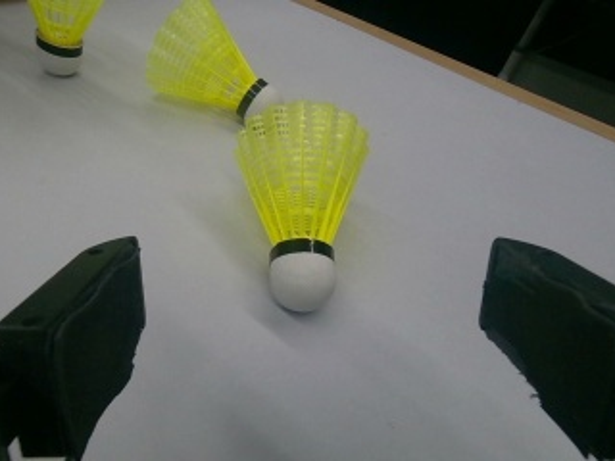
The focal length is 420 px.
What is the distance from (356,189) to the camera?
0.24 m

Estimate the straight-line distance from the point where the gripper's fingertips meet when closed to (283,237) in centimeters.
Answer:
5.5

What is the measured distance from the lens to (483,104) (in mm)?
369

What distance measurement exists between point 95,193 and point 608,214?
30.9 centimetres

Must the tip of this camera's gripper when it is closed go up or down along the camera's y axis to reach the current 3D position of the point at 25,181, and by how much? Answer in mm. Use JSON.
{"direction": "up", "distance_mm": 30}

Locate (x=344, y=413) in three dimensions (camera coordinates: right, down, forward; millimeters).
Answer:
(13, 63, 145)

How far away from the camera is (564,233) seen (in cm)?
25.6

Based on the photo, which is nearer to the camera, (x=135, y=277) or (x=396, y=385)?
(x=135, y=277)

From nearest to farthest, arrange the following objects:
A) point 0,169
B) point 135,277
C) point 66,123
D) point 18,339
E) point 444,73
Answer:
1. point 18,339
2. point 135,277
3. point 0,169
4. point 66,123
5. point 444,73

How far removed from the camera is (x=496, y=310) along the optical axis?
93 millimetres

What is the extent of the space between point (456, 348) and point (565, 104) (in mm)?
1656

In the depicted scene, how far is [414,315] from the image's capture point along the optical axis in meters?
0.18

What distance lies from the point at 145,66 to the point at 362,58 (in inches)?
7.66

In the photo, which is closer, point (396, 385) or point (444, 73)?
point (396, 385)

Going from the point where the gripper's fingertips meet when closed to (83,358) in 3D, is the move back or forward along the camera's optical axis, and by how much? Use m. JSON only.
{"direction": "back", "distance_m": 0.049}

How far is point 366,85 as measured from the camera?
0.34 m

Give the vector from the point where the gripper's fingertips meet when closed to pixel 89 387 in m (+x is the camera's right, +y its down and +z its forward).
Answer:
(-0.036, 0.019, -0.048)

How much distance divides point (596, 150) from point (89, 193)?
0.37 metres

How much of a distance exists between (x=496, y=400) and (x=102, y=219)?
0.18 metres

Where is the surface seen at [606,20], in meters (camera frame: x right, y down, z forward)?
(0.928, -0.657, 1.371)

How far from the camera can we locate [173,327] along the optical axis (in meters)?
0.15

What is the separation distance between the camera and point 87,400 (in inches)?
2.54

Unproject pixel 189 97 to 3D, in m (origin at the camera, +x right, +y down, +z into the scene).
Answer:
(-0.073, -0.082, 0.251)

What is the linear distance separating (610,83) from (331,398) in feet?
5.57

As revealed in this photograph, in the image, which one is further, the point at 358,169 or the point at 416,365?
the point at 358,169

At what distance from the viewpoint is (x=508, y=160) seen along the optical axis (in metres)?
0.30

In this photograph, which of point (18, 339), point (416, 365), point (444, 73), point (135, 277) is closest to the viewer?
point (18, 339)
